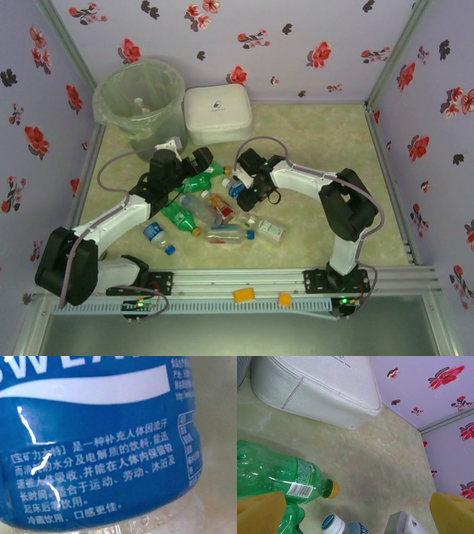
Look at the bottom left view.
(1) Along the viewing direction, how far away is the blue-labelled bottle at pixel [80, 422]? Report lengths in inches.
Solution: About 2.2 in.
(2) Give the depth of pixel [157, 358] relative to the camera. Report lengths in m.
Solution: About 0.062 m.
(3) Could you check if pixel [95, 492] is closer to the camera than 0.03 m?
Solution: No.
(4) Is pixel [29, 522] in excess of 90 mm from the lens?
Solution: No.
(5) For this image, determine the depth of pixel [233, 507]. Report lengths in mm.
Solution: About 110 mm.
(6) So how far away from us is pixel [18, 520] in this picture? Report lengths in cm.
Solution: About 6.0 cm.
